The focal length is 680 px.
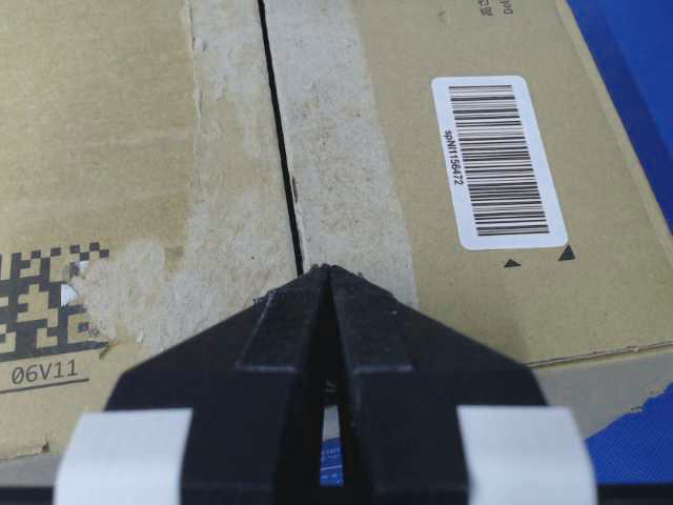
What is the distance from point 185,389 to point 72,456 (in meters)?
0.017

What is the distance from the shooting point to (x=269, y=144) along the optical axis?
17.8 centimetres

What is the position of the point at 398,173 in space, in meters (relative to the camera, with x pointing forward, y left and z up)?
(0.175, -0.017, 0.023)

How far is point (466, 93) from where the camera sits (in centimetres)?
18.7

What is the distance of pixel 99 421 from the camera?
82 mm

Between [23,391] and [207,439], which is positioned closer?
[207,439]

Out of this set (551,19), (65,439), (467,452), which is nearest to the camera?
(467,452)

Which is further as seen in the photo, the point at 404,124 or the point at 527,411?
the point at 404,124

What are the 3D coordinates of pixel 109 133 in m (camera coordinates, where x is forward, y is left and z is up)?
(0.179, 0.058, 0.034)

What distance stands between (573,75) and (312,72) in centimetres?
7.3

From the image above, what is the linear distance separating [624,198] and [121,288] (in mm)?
126

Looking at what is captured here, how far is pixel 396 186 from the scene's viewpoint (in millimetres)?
173

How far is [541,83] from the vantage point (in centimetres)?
19.0

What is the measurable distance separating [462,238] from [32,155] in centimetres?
11.1

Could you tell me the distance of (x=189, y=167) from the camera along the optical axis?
175mm

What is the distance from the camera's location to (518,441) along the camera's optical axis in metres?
0.079

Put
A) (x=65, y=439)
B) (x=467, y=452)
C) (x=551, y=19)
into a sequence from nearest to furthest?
1. (x=467, y=452)
2. (x=65, y=439)
3. (x=551, y=19)

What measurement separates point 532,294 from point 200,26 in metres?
0.118

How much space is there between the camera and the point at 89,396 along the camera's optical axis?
147mm

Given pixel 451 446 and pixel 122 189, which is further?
pixel 122 189

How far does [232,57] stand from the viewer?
191 millimetres

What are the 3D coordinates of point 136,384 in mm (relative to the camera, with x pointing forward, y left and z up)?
(92, 26, -16)

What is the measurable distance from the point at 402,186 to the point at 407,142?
14 mm
